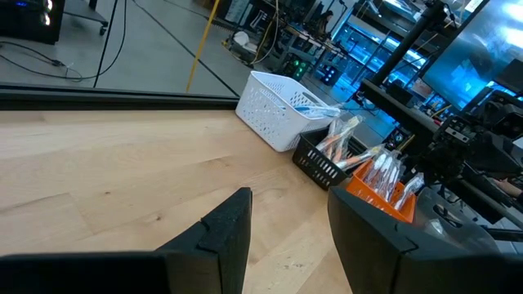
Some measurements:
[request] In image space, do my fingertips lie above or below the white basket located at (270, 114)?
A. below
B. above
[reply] A
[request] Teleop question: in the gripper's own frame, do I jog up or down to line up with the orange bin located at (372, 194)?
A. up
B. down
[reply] B
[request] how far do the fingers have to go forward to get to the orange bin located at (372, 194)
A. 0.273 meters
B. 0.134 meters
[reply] A
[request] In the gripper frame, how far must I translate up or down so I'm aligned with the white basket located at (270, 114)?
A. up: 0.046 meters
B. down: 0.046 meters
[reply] B
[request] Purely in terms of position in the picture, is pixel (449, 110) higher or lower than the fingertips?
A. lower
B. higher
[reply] B
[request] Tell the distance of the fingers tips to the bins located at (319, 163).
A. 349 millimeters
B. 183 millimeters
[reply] A
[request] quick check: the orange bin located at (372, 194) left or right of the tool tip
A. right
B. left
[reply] A
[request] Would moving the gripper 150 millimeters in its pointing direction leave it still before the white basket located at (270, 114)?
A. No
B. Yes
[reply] B
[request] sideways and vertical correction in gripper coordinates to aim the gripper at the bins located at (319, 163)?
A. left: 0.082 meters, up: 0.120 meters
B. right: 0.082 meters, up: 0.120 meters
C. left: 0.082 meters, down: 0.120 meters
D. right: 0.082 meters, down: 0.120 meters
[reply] D
